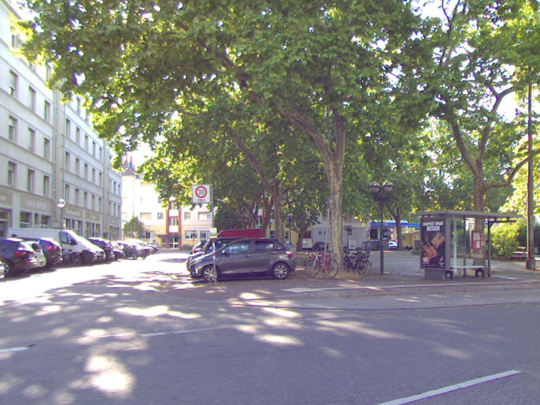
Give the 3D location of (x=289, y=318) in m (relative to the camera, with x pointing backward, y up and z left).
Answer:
(-9.11, -1.94, -0.34)

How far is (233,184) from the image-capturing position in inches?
2183

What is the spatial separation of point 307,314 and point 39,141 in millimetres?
40075

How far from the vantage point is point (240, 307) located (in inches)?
416

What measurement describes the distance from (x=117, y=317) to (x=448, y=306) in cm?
673

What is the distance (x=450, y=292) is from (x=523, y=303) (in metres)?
2.80

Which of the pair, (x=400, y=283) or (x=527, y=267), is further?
(x=527, y=267)

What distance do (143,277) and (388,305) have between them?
10992mm

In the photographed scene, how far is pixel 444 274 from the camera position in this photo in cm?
1962

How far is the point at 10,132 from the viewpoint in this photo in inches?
1505

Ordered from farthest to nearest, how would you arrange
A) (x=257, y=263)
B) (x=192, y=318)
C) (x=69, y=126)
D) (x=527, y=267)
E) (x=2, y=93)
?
1. (x=69, y=126)
2. (x=2, y=93)
3. (x=527, y=267)
4. (x=257, y=263)
5. (x=192, y=318)

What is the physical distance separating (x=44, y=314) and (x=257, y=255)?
33.4ft

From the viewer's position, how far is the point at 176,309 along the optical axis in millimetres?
10256

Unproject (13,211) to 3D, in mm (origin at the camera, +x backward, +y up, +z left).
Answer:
(-37817, -667, 17867)

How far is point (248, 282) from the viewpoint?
15.4 meters

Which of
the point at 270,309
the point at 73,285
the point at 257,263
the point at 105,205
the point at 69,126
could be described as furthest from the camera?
the point at 105,205

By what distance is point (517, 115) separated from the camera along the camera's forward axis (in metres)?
24.0

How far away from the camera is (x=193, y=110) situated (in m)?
36.2

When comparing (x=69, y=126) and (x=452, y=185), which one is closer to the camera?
(x=69, y=126)

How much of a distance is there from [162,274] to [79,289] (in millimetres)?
7122

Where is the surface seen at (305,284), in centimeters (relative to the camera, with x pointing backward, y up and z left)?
(-1455, -218, -98)

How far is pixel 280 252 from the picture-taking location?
19.1 m

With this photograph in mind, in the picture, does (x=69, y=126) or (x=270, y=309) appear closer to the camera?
(x=270, y=309)
